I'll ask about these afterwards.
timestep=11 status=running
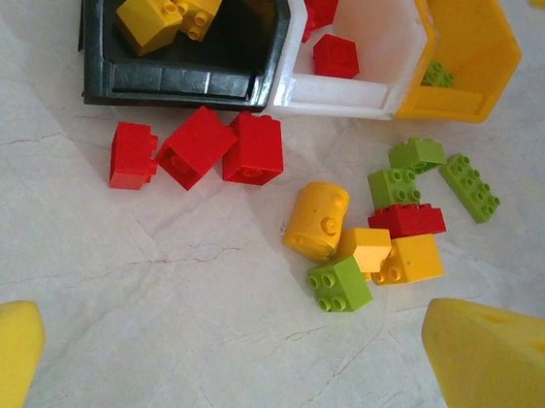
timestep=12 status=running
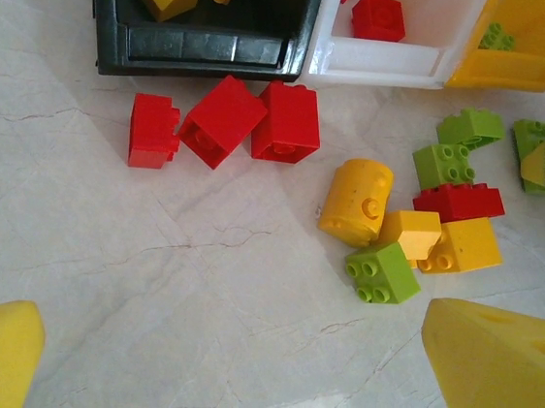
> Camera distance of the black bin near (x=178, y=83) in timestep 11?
9.4 inches
